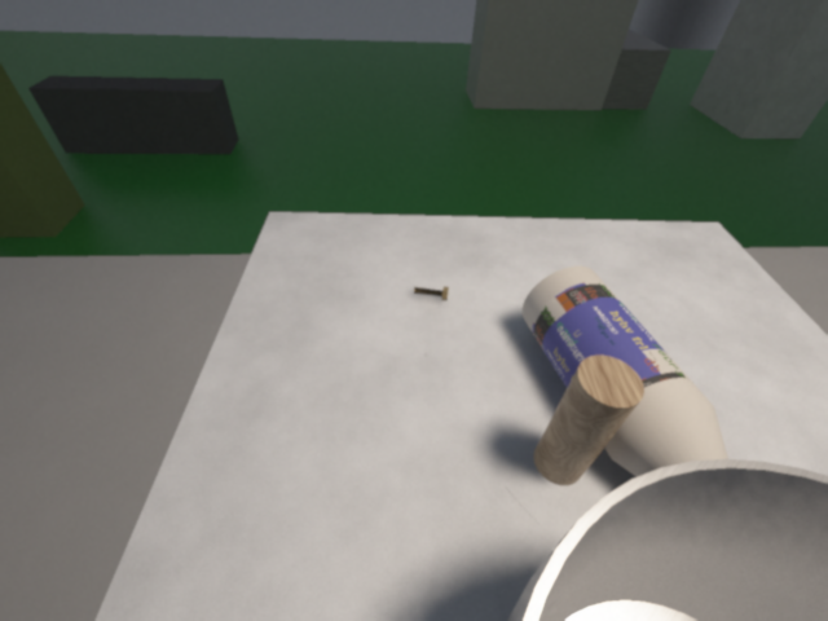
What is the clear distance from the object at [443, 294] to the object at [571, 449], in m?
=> 0.116
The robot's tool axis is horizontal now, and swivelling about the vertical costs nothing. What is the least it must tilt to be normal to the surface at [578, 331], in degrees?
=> 45
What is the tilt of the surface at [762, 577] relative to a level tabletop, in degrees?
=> 78
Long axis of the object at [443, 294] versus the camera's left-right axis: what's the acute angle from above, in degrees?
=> 8
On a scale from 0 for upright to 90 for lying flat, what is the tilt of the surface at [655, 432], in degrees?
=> 41
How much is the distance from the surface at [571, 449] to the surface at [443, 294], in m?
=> 0.142
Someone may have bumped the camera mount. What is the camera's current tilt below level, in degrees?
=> 45
